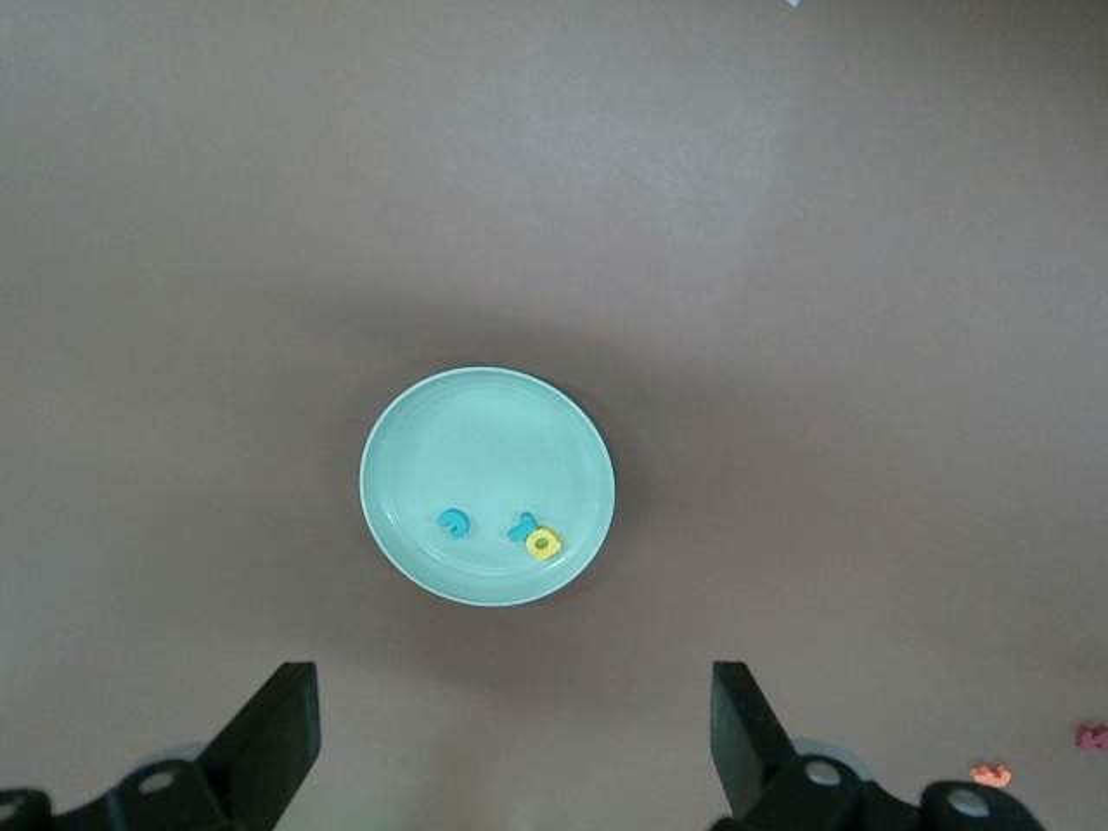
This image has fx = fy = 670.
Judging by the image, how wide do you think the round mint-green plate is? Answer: 19.7 cm
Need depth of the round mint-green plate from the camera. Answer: 53.2 cm
